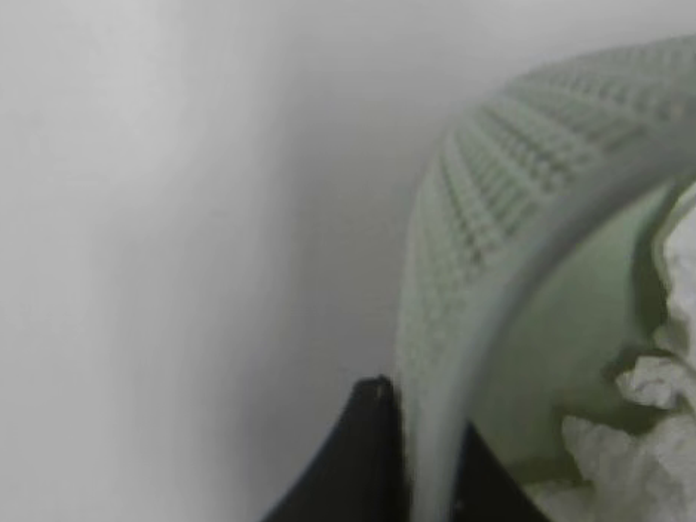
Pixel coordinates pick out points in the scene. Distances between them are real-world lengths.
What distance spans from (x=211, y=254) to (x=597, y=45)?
121mm

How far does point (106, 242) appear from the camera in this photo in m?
0.206

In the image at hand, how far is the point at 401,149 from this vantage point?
0.658 ft

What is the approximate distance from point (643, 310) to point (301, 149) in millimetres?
100

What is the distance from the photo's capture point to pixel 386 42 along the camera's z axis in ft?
0.631

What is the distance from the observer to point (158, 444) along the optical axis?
0.226 m

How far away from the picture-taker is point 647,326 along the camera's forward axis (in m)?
0.187

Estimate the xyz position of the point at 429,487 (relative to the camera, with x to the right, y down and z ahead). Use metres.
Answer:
(0.010, 0.026, 0.085)

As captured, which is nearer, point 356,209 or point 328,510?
point 328,510

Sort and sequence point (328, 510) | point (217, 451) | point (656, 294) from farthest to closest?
point (217, 451) > point (656, 294) > point (328, 510)

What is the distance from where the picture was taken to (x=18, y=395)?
21.9 centimetres

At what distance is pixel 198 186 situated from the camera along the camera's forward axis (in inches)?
7.97

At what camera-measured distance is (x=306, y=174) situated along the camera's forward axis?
0.202 meters

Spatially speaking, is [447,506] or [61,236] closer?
[447,506]

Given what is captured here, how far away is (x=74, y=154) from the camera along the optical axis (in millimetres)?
199

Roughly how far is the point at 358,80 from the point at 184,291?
0.077m

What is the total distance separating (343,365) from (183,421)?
51mm

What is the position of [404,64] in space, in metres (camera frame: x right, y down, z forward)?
(0.015, -0.053, 0.194)

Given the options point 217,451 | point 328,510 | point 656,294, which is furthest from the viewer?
point 217,451

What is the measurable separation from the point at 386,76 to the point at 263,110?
0.034 m

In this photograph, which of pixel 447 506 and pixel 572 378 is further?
pixel 572 378

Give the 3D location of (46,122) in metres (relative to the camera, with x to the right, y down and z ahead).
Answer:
(-0.078, -0.036, 0.196)

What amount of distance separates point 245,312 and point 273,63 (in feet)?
0.233
